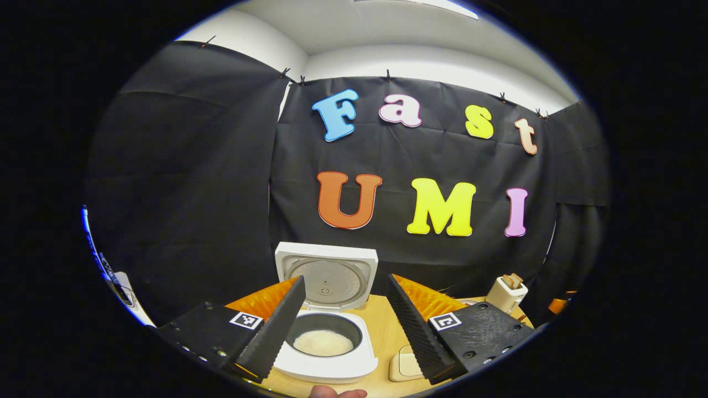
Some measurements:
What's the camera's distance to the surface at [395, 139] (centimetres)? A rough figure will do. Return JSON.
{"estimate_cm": 79}
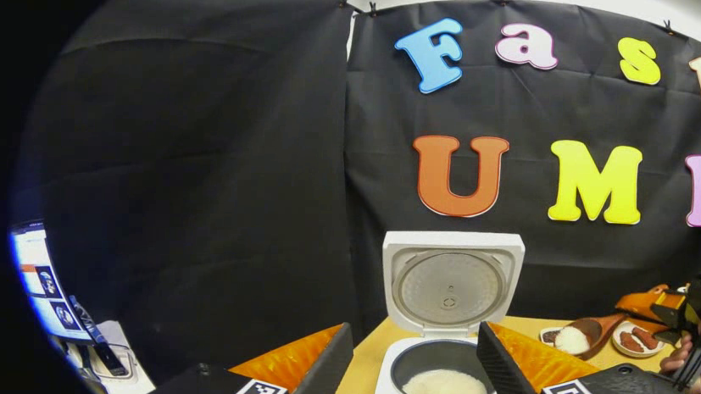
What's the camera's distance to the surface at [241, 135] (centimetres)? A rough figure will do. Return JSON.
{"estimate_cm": 73}
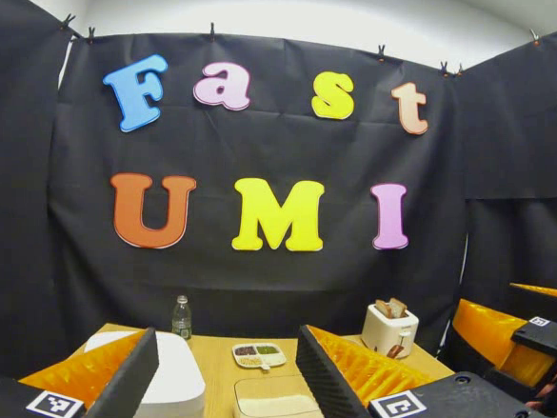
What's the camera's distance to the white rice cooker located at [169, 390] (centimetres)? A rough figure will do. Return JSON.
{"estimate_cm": 38}
